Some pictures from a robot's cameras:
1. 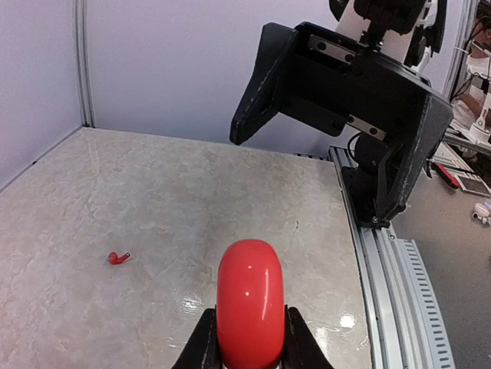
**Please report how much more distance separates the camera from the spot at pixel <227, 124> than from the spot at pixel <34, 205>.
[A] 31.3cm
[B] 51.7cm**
A

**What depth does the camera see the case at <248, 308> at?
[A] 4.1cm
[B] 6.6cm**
B

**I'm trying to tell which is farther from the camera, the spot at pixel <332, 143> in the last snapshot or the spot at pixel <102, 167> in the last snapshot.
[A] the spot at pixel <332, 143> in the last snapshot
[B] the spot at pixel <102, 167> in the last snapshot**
A

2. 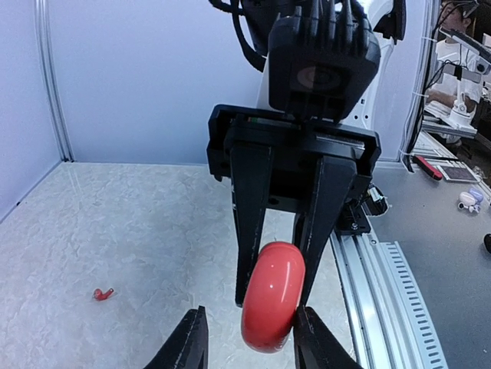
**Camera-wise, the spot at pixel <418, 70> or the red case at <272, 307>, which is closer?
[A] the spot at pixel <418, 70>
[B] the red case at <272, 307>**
B

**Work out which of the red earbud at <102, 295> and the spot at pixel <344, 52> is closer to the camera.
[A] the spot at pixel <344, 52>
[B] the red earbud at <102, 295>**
A

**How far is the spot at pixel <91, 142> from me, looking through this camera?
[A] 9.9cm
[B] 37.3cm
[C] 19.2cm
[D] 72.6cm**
D

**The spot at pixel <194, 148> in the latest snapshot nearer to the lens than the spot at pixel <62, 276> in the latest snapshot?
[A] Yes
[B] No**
B

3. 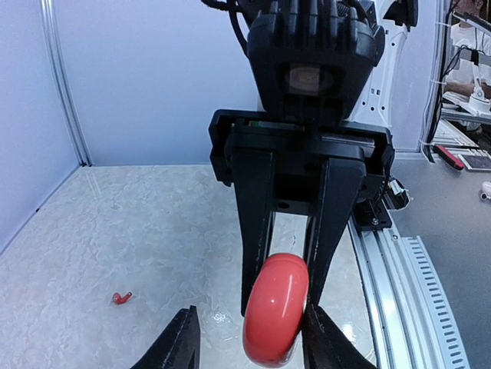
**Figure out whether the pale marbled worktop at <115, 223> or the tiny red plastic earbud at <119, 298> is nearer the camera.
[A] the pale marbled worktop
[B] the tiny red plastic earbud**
B

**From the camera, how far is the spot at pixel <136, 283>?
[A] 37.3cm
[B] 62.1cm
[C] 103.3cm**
A

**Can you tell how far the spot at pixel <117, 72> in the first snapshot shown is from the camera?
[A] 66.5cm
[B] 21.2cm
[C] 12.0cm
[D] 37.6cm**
A

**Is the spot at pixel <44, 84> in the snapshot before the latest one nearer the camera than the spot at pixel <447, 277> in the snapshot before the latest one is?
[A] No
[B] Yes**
A

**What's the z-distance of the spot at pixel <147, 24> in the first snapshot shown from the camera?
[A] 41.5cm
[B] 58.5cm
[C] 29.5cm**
B

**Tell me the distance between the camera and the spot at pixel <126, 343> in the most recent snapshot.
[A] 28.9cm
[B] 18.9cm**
A

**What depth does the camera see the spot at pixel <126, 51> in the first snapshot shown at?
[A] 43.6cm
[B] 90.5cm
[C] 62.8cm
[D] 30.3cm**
C

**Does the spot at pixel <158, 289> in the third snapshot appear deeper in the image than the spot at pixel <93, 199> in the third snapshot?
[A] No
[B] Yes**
A

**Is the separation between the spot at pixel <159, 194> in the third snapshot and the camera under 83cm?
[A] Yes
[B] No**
A

